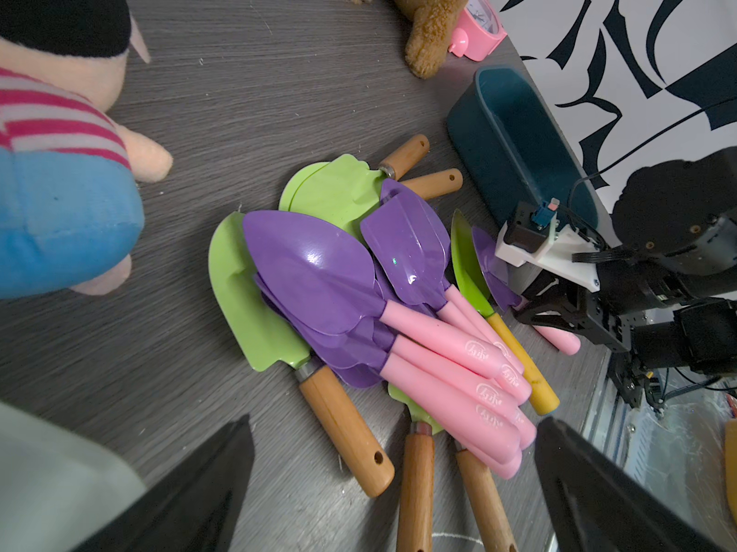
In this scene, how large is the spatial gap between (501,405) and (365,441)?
0.329ft

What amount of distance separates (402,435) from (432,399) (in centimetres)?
5.3

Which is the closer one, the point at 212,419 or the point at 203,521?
the point at 203,521

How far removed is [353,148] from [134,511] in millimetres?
282

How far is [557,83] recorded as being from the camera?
25.25 inches

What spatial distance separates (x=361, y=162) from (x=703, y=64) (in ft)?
2.195

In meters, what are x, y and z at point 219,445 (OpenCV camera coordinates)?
(-0.040, 0.043, 0.088)

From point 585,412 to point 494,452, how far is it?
0.261m

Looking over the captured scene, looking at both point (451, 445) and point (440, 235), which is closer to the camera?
point (451, 445)

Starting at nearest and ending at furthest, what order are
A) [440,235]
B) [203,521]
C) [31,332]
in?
1. [203,521]
2. [31,332]
3. [440,235]

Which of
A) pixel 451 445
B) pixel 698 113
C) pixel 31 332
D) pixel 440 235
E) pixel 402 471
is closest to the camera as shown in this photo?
pixel 31 332

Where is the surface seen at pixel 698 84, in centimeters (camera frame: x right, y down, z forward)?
(58.6, -31.9, 49.9)

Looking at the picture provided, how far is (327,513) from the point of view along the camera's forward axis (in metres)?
0.200

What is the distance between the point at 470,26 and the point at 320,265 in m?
0.436

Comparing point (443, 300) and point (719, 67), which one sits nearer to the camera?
point (443, 300)

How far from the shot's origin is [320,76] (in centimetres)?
30.1

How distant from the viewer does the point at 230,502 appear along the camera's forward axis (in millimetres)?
94

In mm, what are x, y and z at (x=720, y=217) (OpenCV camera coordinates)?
(188, -29, 151)

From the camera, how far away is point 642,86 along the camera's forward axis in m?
0.550

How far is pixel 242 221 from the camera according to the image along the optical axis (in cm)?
19.5

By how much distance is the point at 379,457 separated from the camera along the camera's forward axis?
0.644 feet

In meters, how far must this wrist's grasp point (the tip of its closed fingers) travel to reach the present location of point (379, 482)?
0.114

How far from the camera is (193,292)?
0.196 meters

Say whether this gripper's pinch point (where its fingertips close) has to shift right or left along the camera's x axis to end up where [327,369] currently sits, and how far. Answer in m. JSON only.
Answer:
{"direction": "left", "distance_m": 0.032}

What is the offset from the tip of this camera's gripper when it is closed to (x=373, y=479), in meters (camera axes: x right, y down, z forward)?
(-0.003, 0.065, 0.091)

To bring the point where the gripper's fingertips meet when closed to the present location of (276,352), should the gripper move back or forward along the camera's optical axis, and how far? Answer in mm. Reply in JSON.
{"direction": "forward", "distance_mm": 102}

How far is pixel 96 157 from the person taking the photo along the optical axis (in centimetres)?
13.8
